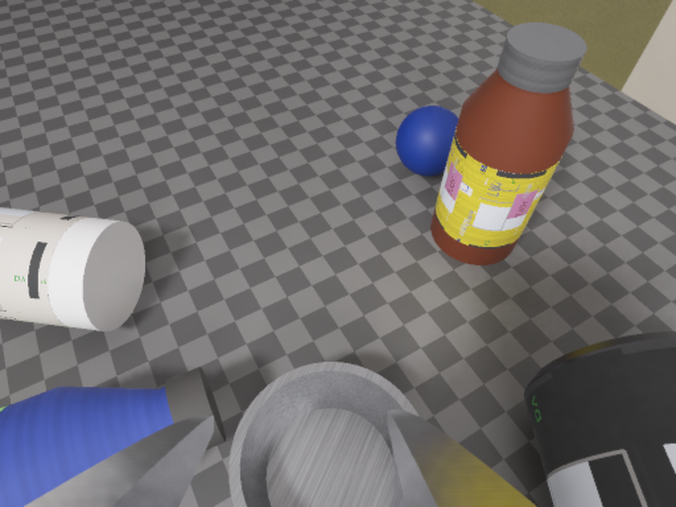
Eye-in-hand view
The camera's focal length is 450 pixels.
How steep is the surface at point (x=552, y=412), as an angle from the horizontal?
77 deg

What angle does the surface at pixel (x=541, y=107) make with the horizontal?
63 deg

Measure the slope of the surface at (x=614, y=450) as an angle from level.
50 deg

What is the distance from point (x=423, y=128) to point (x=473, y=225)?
0.070 metres

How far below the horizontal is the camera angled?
52 deg

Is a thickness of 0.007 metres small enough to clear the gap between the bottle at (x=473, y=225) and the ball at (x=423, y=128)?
yes

